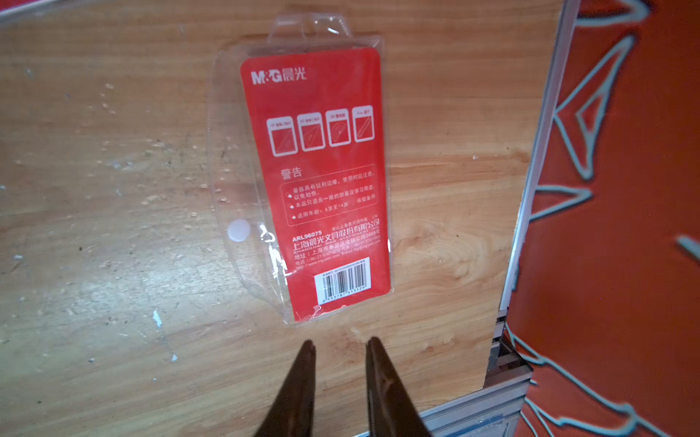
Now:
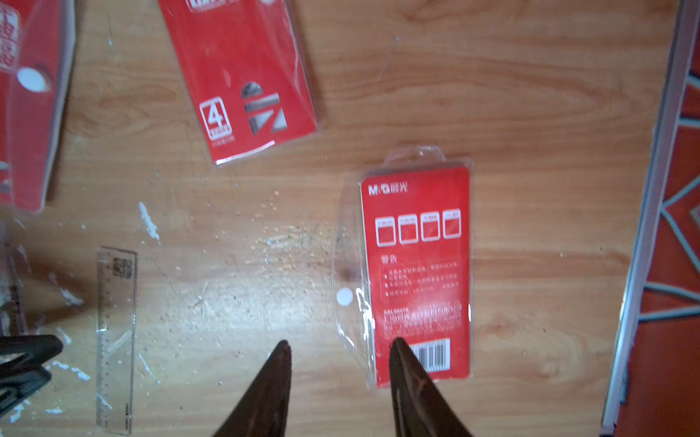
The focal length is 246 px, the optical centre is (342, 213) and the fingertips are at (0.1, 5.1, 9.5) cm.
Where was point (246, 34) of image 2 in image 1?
out of view
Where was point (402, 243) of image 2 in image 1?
[305, 151]
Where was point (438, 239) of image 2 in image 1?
[348, 144]
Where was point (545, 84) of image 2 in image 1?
out of view
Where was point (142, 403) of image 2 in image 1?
out of view
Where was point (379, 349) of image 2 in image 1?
[291, 281]
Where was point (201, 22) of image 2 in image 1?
out of view
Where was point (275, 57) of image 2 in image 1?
out of view
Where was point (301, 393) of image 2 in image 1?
[209, 346]
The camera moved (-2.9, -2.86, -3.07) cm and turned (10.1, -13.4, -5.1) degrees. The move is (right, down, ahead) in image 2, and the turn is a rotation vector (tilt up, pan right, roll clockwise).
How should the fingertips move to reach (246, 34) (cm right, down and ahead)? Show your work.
Match in image 1: out of view, so can't triangulate
Depth ≈ 15.7 cm
Right of the camera ≈ -6.1 cm
Down from the camera ≈ -10.7 cm
Offset = (right, down, depth) - fingertips = (-6.1, -10.7, 15.7) - (0.1, 5.1, 9.5) = (-6.2, -15.8, 6.2) cm
Would closing now pinch that exact spot? no
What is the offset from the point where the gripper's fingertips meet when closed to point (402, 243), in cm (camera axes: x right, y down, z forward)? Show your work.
Match in image 1: (305, 151)
Lens distortion: small, but non-square pixels can throw off triangulation
Depth ≈ 18.1 cm
Right of the camera = (x - centre x) * depth / focal length = (402 - 342) * 18.1 / 246 = 4.4 cm
Down from the camera = (y - centre y) * depth / focal length = (243 - 213) * 18.1 / 246 = 2.2 cm
Offset = (right, down, depth) - fingertips = (4.4, 2.2, 18.1) - (0.1, 5.1, 9.5) = (4.3, -2.9, 8.6) cm
Would closing now pinch that exact spot? no
